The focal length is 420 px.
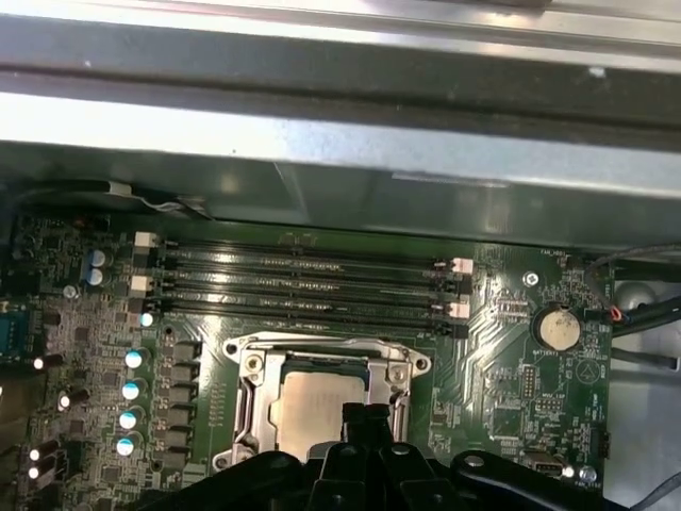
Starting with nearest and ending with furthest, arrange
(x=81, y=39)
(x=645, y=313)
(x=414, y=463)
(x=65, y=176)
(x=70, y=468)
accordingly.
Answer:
(x=81, y=39)
(x=414, y=463)
(x=65, y=176)
(x=70, y=468)
(x=645, y=313)

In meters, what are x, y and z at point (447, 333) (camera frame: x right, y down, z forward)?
(0.051, 0.034, 0.197)

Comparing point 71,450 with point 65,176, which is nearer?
point 65,176

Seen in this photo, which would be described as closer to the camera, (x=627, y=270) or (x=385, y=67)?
(x=385, y=67)

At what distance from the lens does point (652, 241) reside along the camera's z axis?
17.5 cm

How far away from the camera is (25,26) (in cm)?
6.1

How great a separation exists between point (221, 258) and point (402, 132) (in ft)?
0.53

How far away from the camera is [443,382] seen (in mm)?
209

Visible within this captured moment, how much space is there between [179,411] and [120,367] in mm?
37

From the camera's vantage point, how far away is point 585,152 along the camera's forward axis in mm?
63

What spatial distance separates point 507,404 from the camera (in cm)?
20.9

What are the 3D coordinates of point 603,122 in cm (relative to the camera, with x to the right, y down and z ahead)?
(4.0, -2.1, 6.3)

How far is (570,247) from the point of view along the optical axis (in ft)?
0.66

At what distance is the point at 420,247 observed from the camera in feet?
0.69

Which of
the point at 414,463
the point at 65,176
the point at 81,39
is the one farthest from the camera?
the point at 65,176

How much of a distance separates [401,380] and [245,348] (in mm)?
77

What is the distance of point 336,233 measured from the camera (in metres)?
0.20

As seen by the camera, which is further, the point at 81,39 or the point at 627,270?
the point at 627,270

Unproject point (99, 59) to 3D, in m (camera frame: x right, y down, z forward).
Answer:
(-0.035, -0.029, 0.061)

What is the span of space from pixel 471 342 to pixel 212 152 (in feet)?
0.59

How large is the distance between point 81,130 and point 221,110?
0.069ft

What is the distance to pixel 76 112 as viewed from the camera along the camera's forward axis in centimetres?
6.2

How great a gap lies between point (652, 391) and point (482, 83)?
241 millimetres
